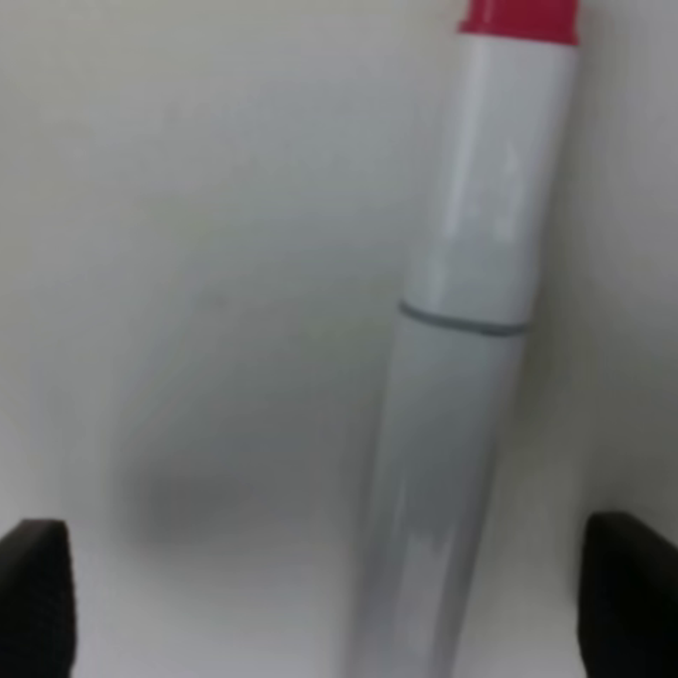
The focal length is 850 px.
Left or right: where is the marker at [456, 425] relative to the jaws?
right
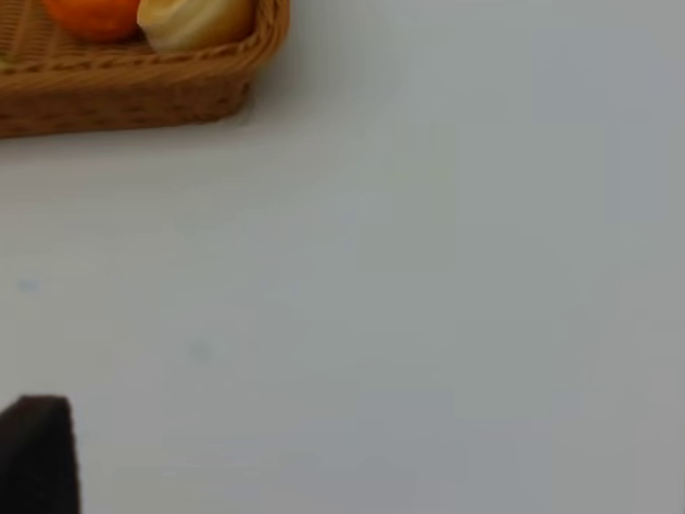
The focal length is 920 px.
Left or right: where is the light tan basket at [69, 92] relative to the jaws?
left
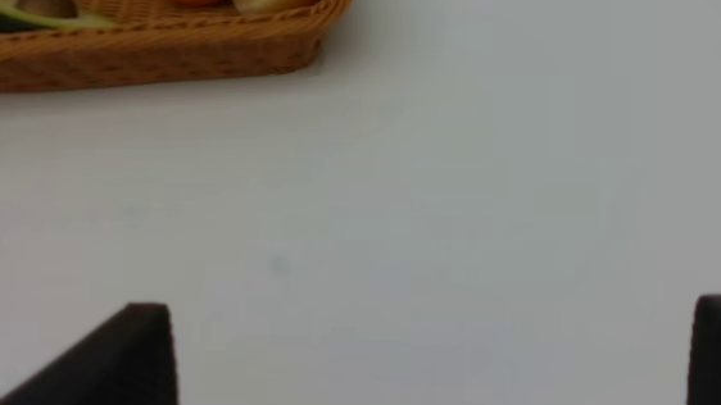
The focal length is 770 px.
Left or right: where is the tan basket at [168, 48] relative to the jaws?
left
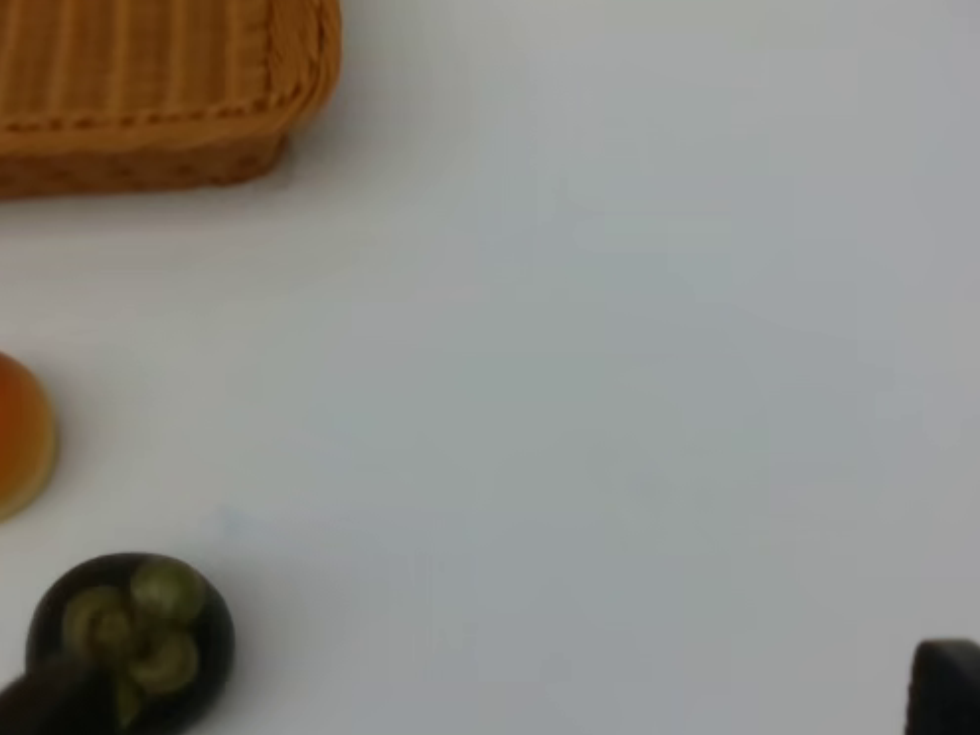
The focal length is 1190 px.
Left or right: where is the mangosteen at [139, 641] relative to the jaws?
left
